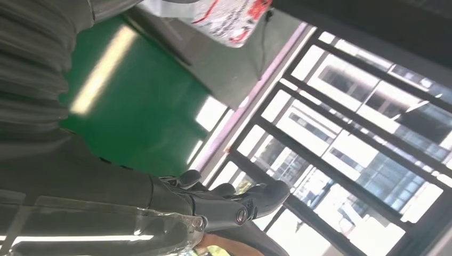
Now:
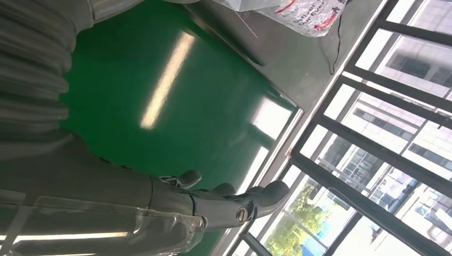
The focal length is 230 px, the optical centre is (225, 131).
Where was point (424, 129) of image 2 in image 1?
[340, 136]
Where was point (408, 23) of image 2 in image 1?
[335, 45]
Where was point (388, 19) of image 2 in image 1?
[320, 38]
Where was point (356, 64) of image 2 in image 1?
[292, 74]
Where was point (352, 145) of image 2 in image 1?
[286, 147]
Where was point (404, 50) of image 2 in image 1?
[333, 66]
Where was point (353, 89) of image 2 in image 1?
[289, 96]
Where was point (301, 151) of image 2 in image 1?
[238, 149]
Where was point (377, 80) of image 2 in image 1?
[309, 90]
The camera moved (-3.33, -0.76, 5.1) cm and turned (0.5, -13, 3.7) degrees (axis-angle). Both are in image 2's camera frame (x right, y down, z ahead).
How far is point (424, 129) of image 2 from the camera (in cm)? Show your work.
In image 1: (340, 136)
Lens distortion: small
With the camera's turn undone = (340, 136) rotated by (-0.5, 13, -3.7) degrees = (415, 128)
Shift in x = 415 - 424 = -9 px, too small to triangulate
Depth ≈ 205.7 cm
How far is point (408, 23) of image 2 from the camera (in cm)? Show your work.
In image 1: (335, 45)
Lens distortion: small
With the camera's turn undone = (335, 45) rotated by (-0.5, 13, -3.7) degrees = (401, 25)
Shift in x = 401 - 408 = -7 px, too small to triangulate
Depth ≈ 220.0 cm
